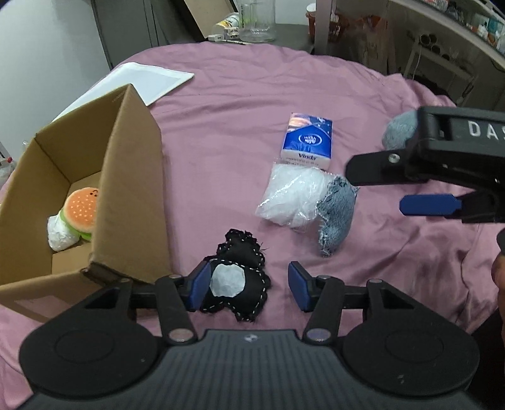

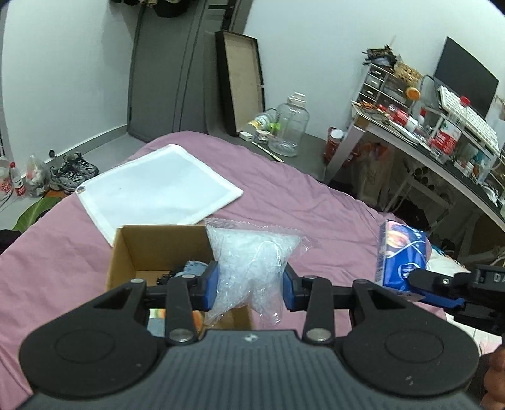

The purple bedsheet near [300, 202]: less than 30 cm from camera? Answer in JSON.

{"result": false}

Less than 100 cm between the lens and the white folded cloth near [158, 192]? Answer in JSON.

{"result": true}

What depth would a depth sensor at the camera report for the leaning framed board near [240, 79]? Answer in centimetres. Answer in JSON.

{"result_cm": 85.0}

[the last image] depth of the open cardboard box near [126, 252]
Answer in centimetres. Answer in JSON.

{"result_cm": 28.5}

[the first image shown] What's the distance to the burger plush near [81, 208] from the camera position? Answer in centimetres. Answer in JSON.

{"result_cm": 18.5}

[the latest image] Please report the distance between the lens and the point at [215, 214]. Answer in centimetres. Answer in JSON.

{"result_cm": 45.5}

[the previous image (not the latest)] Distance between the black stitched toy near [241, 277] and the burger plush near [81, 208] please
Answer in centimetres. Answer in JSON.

{"result_cm": 16.5}

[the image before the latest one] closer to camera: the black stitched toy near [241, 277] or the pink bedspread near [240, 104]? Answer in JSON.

{"result": "black stitched toy"}

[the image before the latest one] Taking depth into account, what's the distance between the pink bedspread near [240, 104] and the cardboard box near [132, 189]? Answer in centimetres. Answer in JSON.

{"result_cm": 21.7}

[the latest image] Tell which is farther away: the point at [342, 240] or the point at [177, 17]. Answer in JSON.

{"result": "point at [177, 17]"}

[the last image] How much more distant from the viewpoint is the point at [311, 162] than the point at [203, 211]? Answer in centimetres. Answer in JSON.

{"result_cm": 37.3}

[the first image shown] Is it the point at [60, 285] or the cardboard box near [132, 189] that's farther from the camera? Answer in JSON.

{"result": "cardboard box near [132, 189]"}

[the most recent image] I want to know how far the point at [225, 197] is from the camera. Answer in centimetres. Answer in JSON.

{"result_cm": 49.8}

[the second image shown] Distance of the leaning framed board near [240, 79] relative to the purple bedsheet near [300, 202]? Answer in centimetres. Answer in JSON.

{"result_cm": 61.4}

